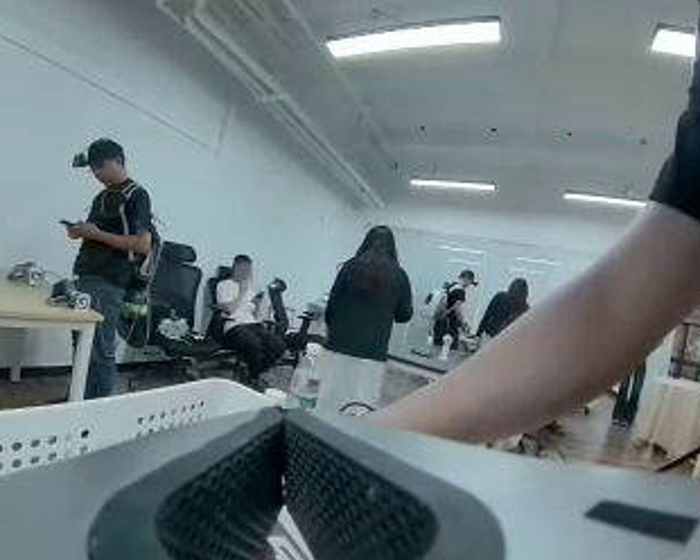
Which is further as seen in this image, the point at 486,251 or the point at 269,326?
the point at 486,251

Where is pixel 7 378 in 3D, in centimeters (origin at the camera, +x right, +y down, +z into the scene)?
(-231.4, 78.4, 163.6)

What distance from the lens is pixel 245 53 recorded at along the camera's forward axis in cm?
229.5

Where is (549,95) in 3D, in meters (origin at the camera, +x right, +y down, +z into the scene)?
(2.495, -2.112, 3.604)

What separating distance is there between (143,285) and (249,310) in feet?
5.176

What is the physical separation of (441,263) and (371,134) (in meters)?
2.487

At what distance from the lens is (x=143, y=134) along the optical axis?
2.273m

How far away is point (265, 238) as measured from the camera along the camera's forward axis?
13.456 ft

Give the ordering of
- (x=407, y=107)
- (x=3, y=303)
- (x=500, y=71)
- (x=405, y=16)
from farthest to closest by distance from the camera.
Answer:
1. (x=407, y=107)
2. (x=500, y=71)
3. (x=405, y=16)
4. (x=3, y=303)

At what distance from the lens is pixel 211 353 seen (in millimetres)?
2709

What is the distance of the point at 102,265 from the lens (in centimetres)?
153.8

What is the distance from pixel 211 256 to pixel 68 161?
5.662ft

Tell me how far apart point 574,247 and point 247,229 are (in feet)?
17.159

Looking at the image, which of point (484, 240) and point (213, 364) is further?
point (484, 240)

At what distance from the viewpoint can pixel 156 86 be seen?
2270 mm

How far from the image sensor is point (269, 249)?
4242 millimetres

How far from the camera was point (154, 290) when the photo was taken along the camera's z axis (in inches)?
104.59

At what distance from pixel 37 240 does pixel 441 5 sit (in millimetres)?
3858

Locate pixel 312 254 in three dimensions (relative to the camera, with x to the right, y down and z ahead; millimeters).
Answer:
(-583, -408, 5388)

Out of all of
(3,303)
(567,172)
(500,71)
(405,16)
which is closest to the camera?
(3,303)

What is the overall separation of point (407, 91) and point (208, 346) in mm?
3924

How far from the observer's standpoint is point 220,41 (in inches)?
86.81

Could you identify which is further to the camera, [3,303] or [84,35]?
[84,35]
